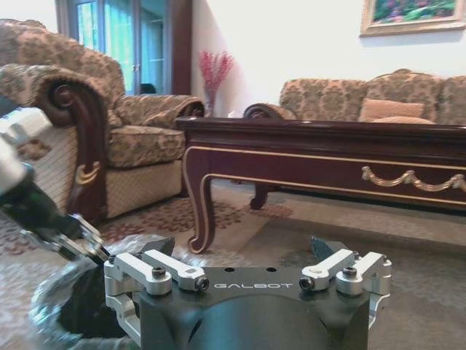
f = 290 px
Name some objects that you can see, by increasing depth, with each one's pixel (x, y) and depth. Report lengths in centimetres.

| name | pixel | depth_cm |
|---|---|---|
| patterned rug | [427, 309] | 80.1 |
| brown floral sofa | [108, 152] | 124.9 |
| brown floral sofa | [443, 101] | 221.5 |
| pink pillow | [372, 109] | 233.6 |
| framed painting | [380, 17] | 255.2 |
| pink flower bouquet | [214, 68] | 313.1 |
| glass vase | [210, 97] | 314.3 |

